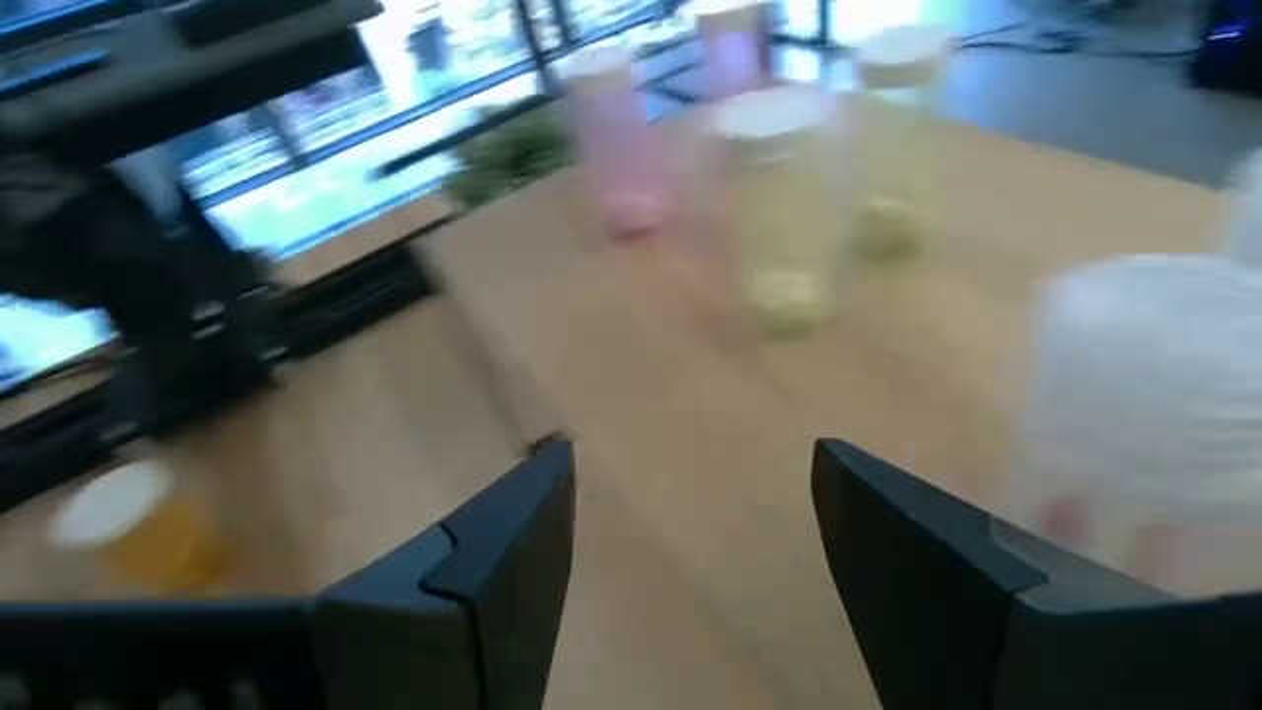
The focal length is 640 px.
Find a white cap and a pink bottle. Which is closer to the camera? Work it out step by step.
White cap: at (900, 58), depth ≈ 15.5 cm
Pink bottle: at (620, 150), depth ≈ 21.4 cm
Comparison: 15.5 < 21.4
Closer to the camera: white cap
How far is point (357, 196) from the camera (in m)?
2.772
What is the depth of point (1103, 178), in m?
0.203
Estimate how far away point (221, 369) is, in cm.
45.1
